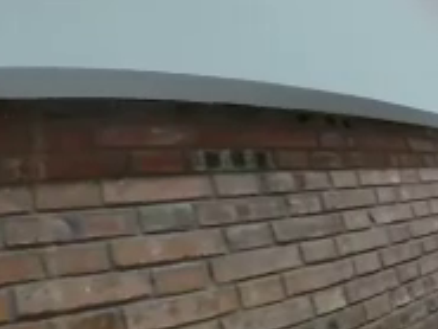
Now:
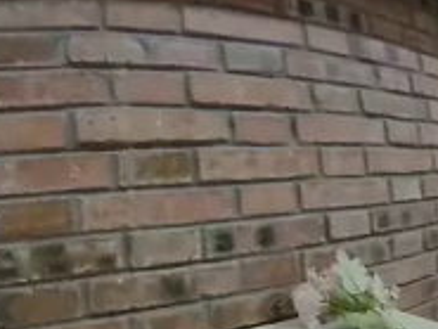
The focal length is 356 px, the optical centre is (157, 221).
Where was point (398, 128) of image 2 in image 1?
[314, 248]
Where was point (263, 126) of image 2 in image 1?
[182, 276]
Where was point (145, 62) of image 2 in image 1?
[71, 238]
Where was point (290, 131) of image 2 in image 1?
[207, 276]
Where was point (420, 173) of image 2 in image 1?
[342, 283]
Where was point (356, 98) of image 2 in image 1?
[268, 231]
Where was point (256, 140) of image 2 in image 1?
[177, 290]
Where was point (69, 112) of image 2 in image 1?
[9, 289]
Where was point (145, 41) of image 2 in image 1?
[71, 218]
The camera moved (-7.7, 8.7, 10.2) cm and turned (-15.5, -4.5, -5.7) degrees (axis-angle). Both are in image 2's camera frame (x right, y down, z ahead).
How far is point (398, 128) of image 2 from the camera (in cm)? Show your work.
Match in image 1: (314, 248)
Lens distortion: too large to triangulate
Depth by eye: about 66.5 cm
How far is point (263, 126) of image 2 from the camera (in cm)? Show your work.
Match in image 1: (182, 276)
Lens distortion: too large to triangulate
Depth by eye: about 56.3 cm
